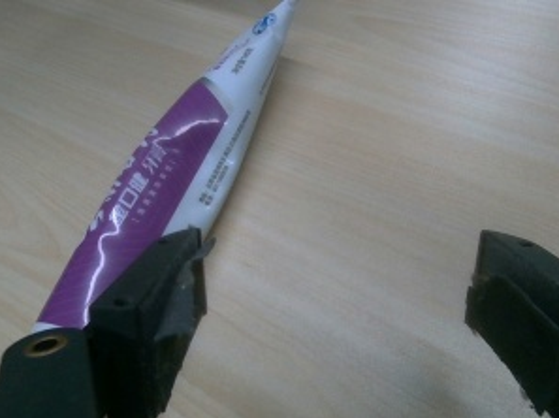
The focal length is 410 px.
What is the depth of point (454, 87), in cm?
19.4
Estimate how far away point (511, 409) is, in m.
0.119
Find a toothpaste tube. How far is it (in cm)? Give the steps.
Pixel: (172, 185)
Opposite edges: (137, 149), (222, 201)
Size in the image = sqrt((222 - 137)^2 + (201 - 149)^2) = 100 px
True size ≈ 3.6 cm
Depth = focal length * true size / size in the image = 410 * 3.6 / 100 = 14.8 cm
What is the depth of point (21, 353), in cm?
6.1
